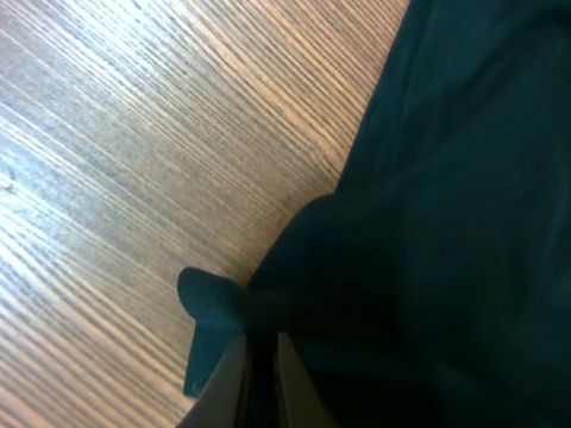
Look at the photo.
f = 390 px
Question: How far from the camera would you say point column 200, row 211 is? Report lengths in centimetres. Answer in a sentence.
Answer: In camera coordinates, point column 200, row 211 has a depth of 18.7 cm.

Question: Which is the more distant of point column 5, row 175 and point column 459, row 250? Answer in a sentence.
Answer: Of point column 5, row 175 and point column 459, row 250, the one with the larger depth is point column 459, row 250.

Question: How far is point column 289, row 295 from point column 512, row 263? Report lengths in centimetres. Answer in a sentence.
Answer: From point column 289, row 295 to point column 512, row 263 it is 12.4 cm.

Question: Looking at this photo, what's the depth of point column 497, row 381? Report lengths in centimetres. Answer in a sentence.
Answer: The z-distance from the camera to point column 497, row 381 is 23.6 cm.

